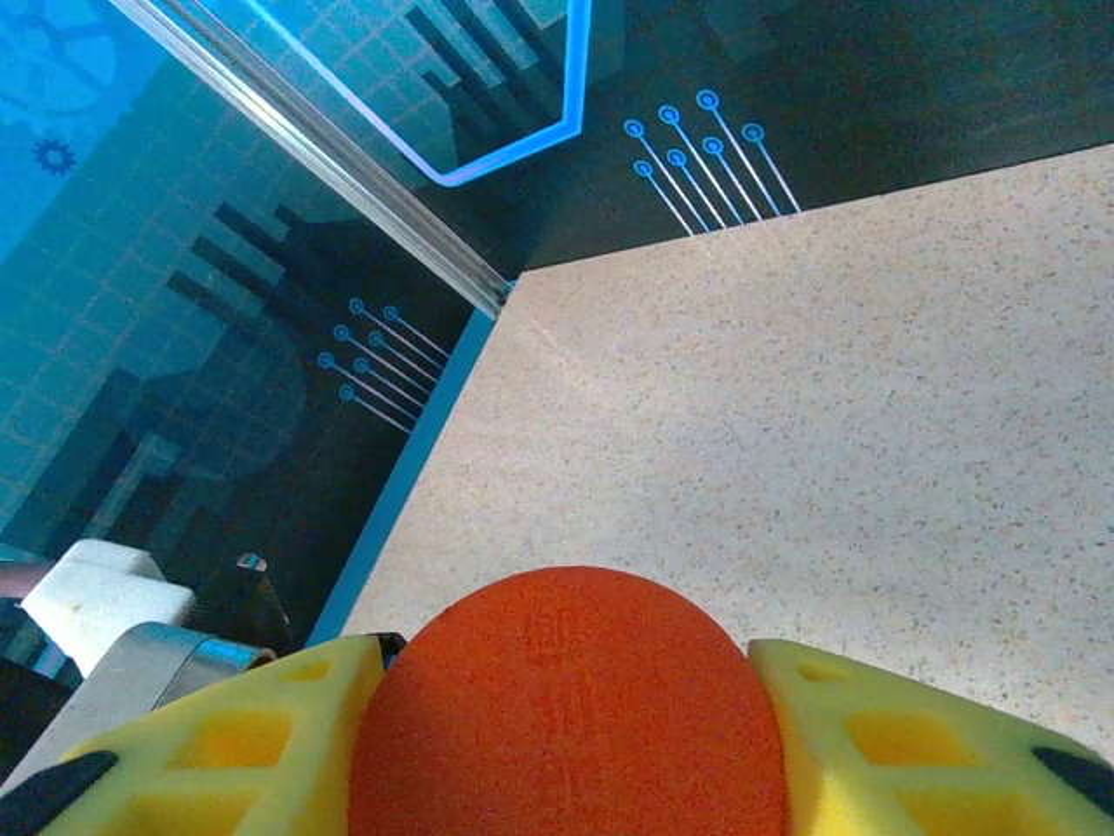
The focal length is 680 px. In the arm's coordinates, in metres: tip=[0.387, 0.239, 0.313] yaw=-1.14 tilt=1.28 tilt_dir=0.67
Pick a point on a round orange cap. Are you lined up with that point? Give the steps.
Round orange cap: pixel (564, 716)
Spot straight below the gripper: (569, 678)
Offset right in the picture ≈ 0.013 m
Offset up in the picture ≈ -0.013 m
Picture right, in the arm's axes = (cos(yaw), sin(yaw)) = (cos(-1.14), sin(-1.14)) = (0.418, -0.909)
Picture up, in the arm's axes = (-sin(yaw), cos(yaw)) = (0.909, 0.418)
Move = offset right × picture right + offset up × picture up = 0.013 × (0.418, -0.909) + (-0.013) × (0.909, 0.418) = (-0.006, -0.017) m
New position = tip + move = (0.387, 0.239) + (-0.006, -0.017) = (0.381, 0.222) m
Length of the move = √((-0.006)² + (-0.017)²) = 0.018 m
Lined up (within 0.02 m)? 0.018 < 0.02, so yes
